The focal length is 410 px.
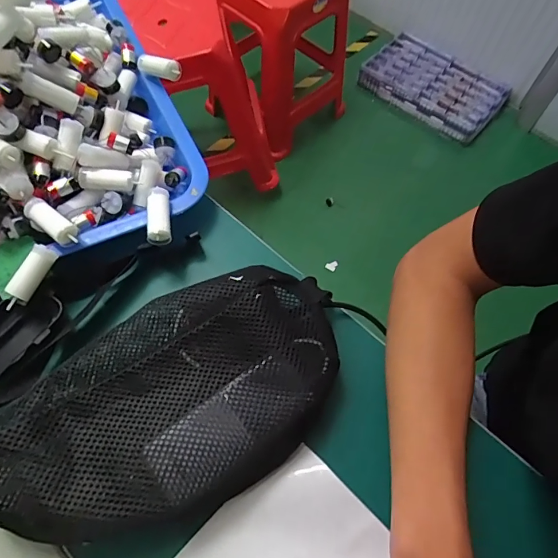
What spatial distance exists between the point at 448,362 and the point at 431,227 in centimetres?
129.0

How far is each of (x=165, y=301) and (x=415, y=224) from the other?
1327 mm

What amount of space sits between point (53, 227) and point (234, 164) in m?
0.920

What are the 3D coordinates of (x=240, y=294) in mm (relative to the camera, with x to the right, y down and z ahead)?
(-31, 12, 335)

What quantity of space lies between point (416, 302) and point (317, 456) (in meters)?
0.153

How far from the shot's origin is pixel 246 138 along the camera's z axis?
3.936 feet

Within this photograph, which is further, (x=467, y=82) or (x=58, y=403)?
(x=467, y=82)

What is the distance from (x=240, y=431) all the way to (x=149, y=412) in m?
0.069

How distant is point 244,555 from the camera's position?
31.5 cm

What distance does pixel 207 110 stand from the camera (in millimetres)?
1645

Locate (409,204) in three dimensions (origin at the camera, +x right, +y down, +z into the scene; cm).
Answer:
(46.7, -26.6, 148.7)

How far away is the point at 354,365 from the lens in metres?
0.372

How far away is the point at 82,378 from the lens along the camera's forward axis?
12.08 inches

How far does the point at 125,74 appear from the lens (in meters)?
0.504

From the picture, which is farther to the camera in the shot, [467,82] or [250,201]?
[467,82]

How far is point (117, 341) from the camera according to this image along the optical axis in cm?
32.0

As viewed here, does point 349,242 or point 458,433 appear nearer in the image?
point 458,433

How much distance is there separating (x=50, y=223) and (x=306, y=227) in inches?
44.72

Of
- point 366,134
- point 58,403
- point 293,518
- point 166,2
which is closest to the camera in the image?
point 58,403

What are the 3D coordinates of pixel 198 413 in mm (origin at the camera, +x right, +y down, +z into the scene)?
(-61, 102, 312)

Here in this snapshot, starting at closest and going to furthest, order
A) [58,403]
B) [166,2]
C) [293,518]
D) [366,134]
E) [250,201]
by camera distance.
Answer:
[58,403] → [293,518] → [166,2] → [250,201] → [366,134]

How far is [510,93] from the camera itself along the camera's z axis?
1.516m

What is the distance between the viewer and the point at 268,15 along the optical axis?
1.150 m
